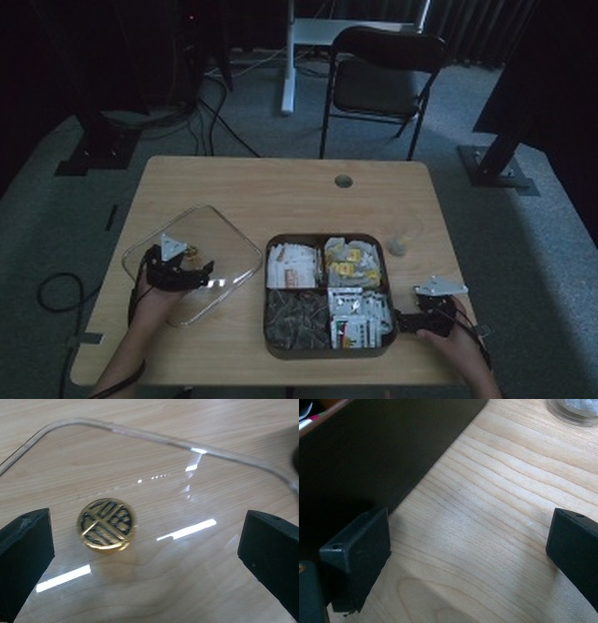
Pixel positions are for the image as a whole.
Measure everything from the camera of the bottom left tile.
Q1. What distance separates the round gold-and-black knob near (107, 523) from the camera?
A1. 0.109 meters or so.

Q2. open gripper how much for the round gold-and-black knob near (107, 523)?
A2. Roughly 0.031 meters.

